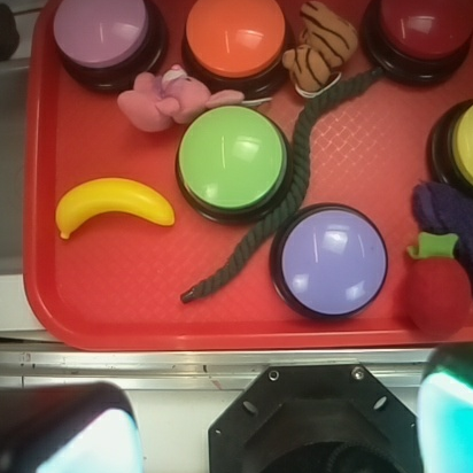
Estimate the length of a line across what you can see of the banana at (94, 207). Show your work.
True size ~ 8.2 cm
Edge pixels: (55, 212), (166, 198)
Size in pixels = sqrt((166 - 55)**2 + (212 - 198)**2) = 112 px
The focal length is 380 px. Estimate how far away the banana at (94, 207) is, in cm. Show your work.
Depth = focal length * true size / size in pixels = 380 * 8.2 / 112 = 27.8 cm
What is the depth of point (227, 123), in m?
0.248
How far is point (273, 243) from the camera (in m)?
0.273
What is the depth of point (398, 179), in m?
0.280
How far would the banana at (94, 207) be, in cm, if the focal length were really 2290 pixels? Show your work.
Depth = focal length * true size / size in pixels = 2290 * 8.2 / 112 = 167.7 cm
